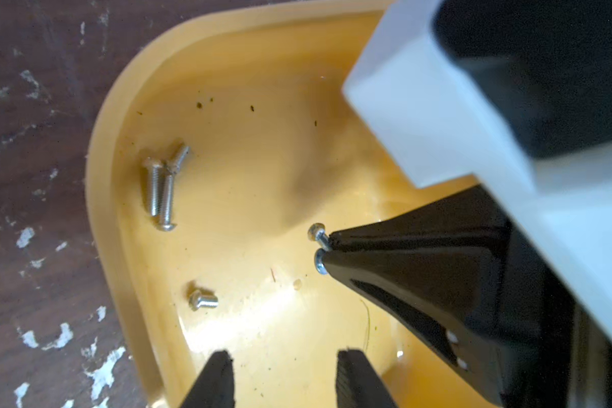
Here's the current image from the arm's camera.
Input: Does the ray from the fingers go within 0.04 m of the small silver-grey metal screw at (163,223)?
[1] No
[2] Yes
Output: 1
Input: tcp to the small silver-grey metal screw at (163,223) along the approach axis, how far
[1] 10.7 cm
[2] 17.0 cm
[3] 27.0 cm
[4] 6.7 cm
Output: 4
